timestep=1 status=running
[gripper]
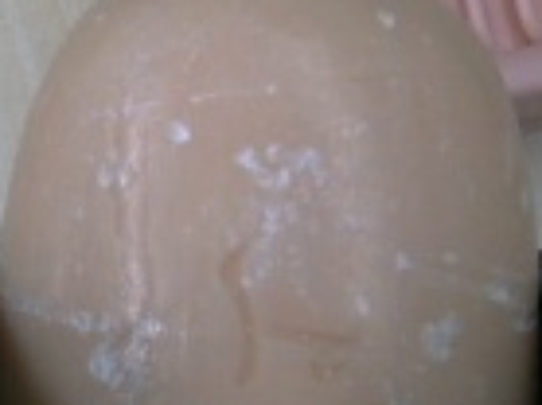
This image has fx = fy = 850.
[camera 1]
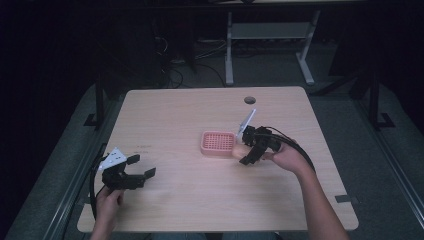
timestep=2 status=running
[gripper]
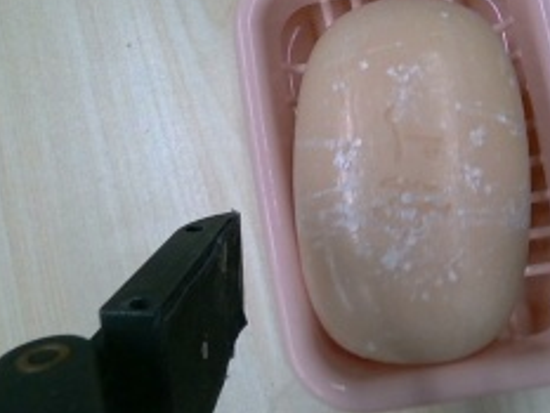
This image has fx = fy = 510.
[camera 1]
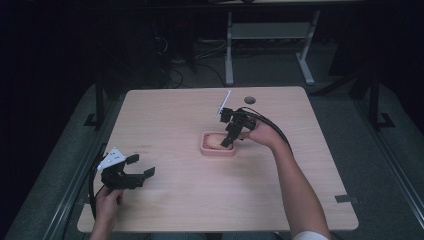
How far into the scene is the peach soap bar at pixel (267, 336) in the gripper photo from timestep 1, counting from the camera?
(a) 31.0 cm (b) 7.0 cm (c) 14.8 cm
b

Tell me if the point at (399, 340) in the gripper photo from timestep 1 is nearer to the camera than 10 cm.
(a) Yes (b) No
a

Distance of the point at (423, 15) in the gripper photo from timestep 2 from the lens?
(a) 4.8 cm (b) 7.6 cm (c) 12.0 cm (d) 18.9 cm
c

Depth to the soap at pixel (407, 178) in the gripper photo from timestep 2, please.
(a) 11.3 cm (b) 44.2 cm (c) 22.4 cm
a

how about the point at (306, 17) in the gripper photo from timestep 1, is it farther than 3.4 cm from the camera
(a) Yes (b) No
a

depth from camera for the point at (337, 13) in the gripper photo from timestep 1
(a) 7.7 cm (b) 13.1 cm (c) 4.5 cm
a

